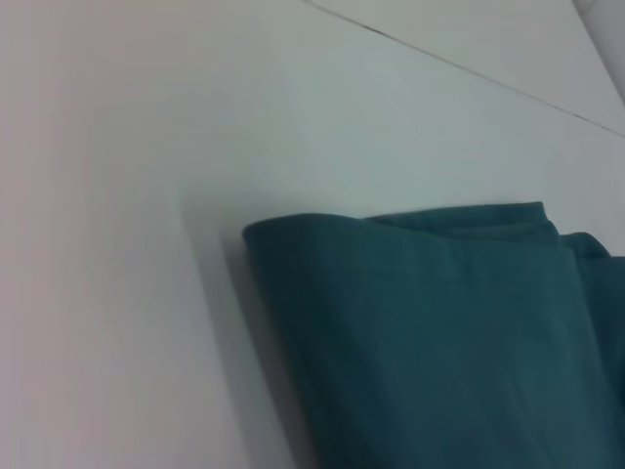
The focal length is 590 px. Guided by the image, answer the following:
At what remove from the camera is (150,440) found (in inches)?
7.11

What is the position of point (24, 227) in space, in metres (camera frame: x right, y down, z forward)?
(-0.087, -0.004, 0.185)

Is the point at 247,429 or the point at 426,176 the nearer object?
the point at 247,429

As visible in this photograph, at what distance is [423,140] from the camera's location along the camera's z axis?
0.370 metres

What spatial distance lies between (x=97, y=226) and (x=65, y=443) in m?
0.070

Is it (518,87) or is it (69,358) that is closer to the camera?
(69,358)

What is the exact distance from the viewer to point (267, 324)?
22.8 centimetres

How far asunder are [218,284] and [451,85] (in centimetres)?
28.1

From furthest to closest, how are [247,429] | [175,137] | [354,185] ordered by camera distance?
1. [354,185]
2. [175,137]
3. [247,429]

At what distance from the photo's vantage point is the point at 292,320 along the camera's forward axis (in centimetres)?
22.6

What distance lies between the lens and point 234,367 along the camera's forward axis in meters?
0.210

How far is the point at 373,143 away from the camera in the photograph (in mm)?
333

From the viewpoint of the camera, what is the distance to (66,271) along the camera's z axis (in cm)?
18.7

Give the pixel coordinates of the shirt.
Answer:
[439,342]

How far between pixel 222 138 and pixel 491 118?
0.868ft

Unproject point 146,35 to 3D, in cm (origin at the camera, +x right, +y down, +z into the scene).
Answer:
(-6.8, -8.7, 25.7)

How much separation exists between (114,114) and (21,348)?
98mm

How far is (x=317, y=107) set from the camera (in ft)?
1.029
